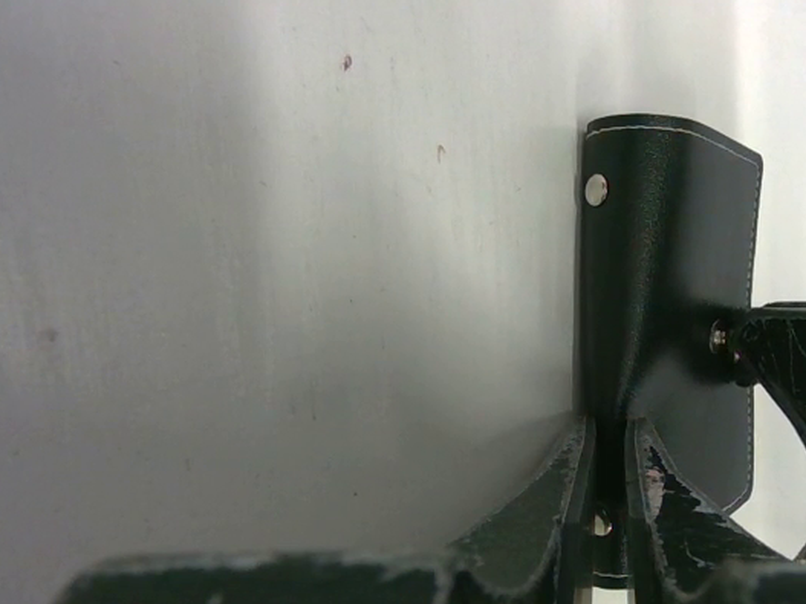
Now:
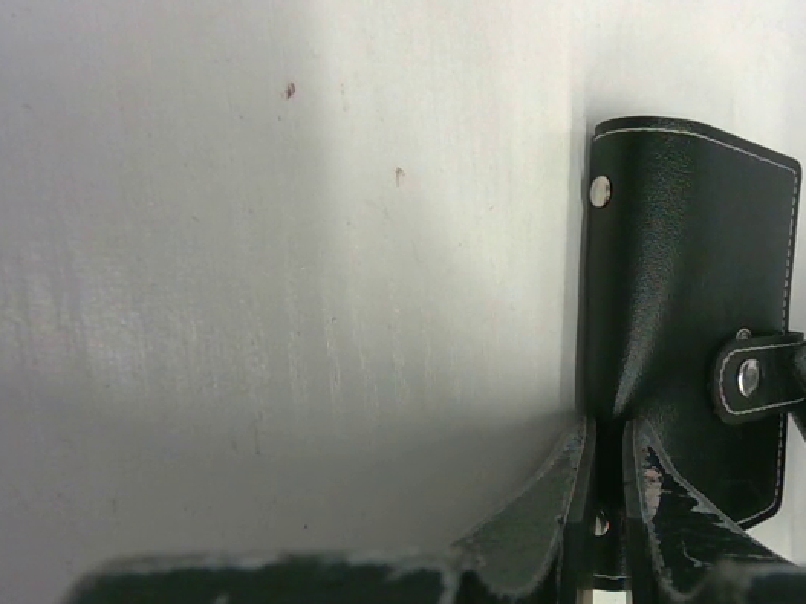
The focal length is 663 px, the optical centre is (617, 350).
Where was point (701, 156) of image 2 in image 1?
[699, 146]
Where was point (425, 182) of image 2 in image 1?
[459, 158]
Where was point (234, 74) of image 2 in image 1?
[300, 44]
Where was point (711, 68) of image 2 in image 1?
[699, 68]
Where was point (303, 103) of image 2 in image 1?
[358, 75]
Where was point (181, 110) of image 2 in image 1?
[255, 75]
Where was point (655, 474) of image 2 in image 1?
on the gripper
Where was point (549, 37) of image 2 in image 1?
[564, 29]
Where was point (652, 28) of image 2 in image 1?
[649, 27]
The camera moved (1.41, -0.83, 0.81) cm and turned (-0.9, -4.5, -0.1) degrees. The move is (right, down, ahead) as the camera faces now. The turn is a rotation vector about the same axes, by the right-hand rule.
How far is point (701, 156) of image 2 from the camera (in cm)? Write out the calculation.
Match in image 1: (699, 146)
Lens distortion: small
Corrected for the turn = (699, 146) rotated by (0.9, 4.5, 0.1) degrees = (753, 132)
Parallax in x = 753 - 701 = 52 px
Pixels from centre = 753 - 617 = 136 px
Depth = (focal length * move right - pixels from centre * move ahead) / parallax = (663 * 1.41 - 136 * 0.81) / 52 = (934.83 - 110.16) / 52 = 824.67 / 52 = 15.9 cm
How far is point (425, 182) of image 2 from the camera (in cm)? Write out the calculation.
Match in image 1: (459, 158)
Lens distortion: small
Corrected for the turn = (459, 158) rotated by (0.9, 4.5, 0.1) degrees = (513, 149)
Parallax in x = 513 - 425 = 88 px
Pixels from centre = 513 - 617 = -104 px
Depth = (focal length * move right - pixels from centre * move ahead) / parallax = (663 * 1.41 - (-104) * 0.81) / 88 = (934.83 - (-84.24)) / 88 = 1019.07 / 88 = 11.6 cm
